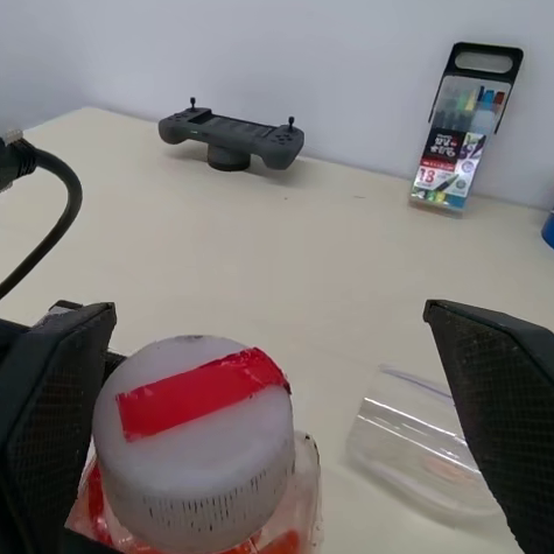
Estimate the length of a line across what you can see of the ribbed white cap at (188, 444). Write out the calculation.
Real size ≈ 3.8 cm
Opposite edges: (95, 450), (293, 439)
Apparent size = √((293 − 95)² + (450 − 439)²) = 198 px
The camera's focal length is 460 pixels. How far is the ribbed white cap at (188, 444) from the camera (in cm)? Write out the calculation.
Depth = focal length × real size ÷ apparent size = 460 × 3.8 ÷ 198 = 8.8 cm
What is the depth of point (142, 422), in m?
0.09
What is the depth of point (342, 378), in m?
0.35
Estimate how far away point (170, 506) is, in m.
0.08
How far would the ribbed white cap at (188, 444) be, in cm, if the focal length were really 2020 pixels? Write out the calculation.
Depth = focal length × real size ÷ apparent size = 2020 × 3.8 ÷ 198 = 38.8 cm
